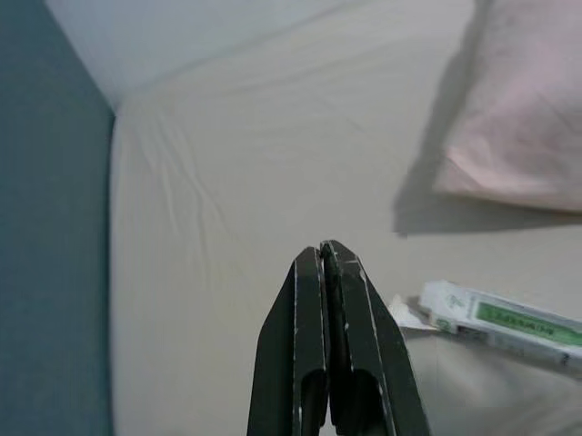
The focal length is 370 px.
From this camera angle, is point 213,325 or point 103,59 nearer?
point 213,325

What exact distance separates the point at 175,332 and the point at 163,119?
481 mm

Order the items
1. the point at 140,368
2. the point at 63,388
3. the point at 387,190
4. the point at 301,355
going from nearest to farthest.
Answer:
1. the point at 301,355
2. the point at 63,388
3. the point at 140,368
4. the point at 387,190

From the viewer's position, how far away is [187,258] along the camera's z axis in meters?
0.476

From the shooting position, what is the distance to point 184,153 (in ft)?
2.104

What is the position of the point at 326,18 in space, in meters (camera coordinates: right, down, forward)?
(0.077, -0.461, 0.858)

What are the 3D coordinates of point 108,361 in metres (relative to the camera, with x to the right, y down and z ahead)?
(-0.202, 0.158, 0.406)

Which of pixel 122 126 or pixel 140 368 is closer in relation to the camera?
pixel 140 368

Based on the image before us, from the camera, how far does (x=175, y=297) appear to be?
43.9 centimetres

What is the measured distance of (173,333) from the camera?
40.7cm

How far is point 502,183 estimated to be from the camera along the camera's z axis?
350mm

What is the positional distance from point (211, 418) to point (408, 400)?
32.9 cm

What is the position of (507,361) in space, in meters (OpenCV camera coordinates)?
(0.178, 0.119, 0.308)

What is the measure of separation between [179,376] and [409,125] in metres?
0.434

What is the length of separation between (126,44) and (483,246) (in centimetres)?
80.4

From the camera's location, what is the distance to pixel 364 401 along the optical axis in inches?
2.58

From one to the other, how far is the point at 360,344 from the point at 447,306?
0.295 meters

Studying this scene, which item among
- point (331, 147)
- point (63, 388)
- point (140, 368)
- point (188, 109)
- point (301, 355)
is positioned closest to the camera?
point (301, 355)

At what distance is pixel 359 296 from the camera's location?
3.08 inches

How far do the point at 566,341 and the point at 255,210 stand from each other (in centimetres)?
35.7

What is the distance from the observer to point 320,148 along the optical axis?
556 millimetres

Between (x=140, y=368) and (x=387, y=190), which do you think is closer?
(x=140, y=368)

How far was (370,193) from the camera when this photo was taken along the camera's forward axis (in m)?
0.468
